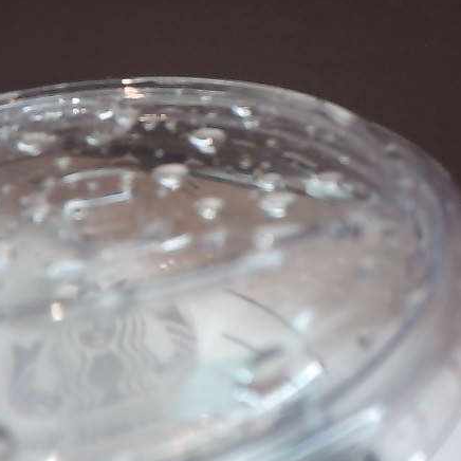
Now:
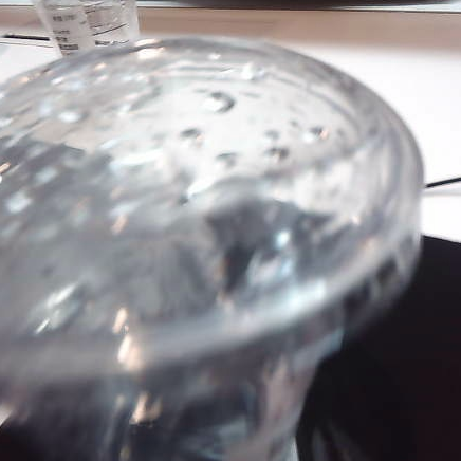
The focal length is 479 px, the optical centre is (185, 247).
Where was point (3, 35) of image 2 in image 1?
out of view
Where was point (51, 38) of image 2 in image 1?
out of view
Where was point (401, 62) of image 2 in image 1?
[212, 319]
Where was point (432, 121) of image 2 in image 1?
out of view
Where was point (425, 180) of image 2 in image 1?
out of view
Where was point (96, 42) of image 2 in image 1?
out of view
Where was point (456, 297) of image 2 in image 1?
out of view
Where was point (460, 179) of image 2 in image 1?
out of view
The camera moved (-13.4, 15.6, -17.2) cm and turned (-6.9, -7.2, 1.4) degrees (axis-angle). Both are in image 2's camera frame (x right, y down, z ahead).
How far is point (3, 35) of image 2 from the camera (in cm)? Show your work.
Match in image 1: out of view, so can't triangulate
Estimated depth ≈ 66.8 cm
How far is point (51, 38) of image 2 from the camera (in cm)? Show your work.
Match in image 1: out of view, so can't triangulate
Estimated depth ≈ 37.8 cm
